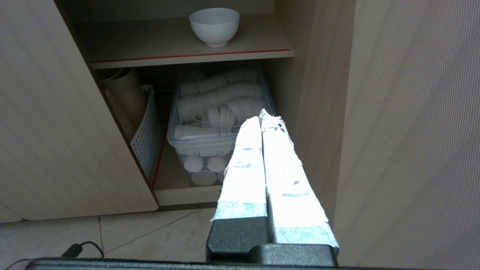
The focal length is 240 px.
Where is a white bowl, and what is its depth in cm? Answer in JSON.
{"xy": [205, 27], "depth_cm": 51.2}
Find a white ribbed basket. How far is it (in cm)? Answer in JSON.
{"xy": [145, 141], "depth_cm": 75.8}
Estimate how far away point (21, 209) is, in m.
0.697
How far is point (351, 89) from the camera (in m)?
0.321
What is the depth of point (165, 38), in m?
0.613
